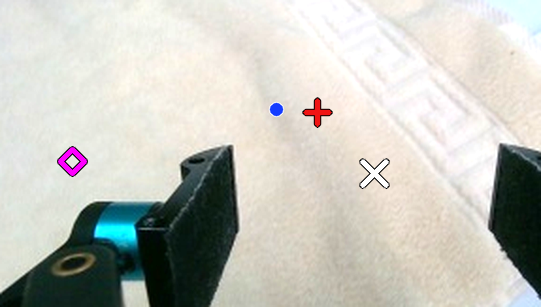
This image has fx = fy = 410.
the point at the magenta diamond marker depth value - 21 cm.
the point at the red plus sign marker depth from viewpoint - 20 cm.
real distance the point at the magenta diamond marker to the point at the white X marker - 14 cm.
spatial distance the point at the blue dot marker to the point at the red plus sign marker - 2 cm.
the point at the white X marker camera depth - 18 cm.
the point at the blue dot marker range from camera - 21 cm.
